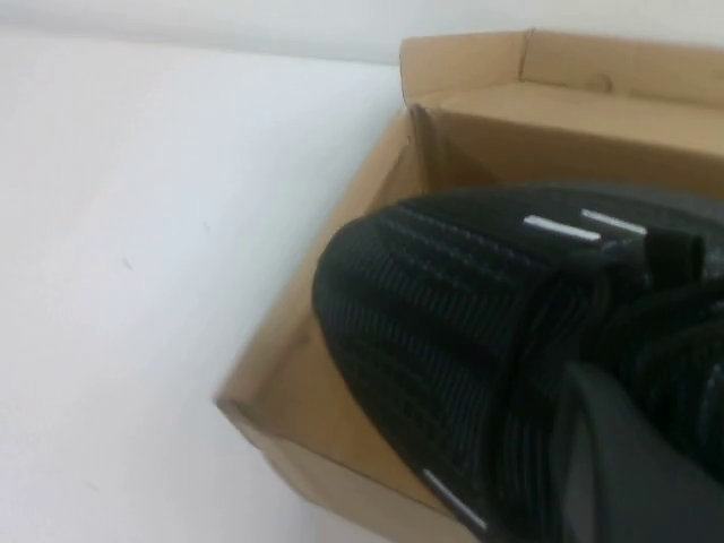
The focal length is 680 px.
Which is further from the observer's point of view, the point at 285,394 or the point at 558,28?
the point at 558,28

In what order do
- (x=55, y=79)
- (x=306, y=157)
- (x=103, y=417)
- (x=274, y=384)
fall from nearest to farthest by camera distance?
(x=274, y=384) → (x=103, y=417) → (x=306, y=157) → (x=55, y=79)

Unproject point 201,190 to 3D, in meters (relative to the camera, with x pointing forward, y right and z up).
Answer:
(0.623, -0.137, 0.081)

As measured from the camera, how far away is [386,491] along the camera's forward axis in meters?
0.29

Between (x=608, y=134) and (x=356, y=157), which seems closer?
(x=608, y=134)

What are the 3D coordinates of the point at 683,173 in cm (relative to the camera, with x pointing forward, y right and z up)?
(35.5, 17.1, 5.5)

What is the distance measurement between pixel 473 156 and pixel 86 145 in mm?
462

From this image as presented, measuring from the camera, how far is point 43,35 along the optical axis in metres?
0.89

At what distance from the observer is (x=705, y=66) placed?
48.6 cm

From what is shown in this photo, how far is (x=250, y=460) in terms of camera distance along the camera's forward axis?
443 mm

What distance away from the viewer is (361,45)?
0.66 metres

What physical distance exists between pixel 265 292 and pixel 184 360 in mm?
78

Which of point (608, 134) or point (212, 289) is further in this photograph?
point (212, 289)

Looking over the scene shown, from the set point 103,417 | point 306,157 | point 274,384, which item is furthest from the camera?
point 306,157

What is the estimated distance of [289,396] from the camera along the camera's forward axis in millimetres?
361

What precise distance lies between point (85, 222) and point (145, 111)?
0.15 meters

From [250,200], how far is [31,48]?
0.48 meters

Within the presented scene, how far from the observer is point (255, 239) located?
0.57 metres

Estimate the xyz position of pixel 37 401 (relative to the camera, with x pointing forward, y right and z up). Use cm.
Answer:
(52.2, -23.9, -9.3)

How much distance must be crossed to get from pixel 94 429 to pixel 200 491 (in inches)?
4.17

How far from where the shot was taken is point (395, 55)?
64.9 centimetres

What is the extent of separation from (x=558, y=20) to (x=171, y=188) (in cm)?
36.5

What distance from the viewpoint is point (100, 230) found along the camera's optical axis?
2.051 feet
